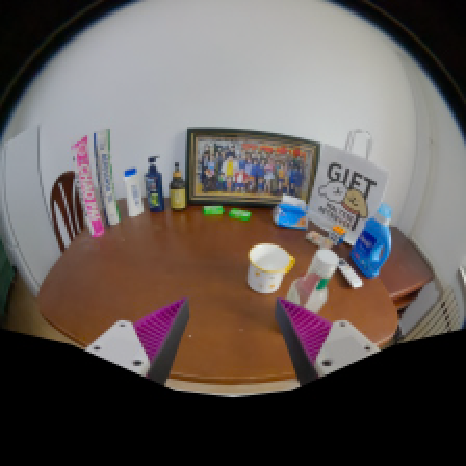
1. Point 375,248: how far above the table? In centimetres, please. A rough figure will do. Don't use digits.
ten centimetres
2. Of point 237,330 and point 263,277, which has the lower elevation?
point 237,330
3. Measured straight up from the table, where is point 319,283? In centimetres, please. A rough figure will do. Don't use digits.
sixteen centimetres
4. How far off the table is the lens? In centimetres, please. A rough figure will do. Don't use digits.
thirty-six centimetres
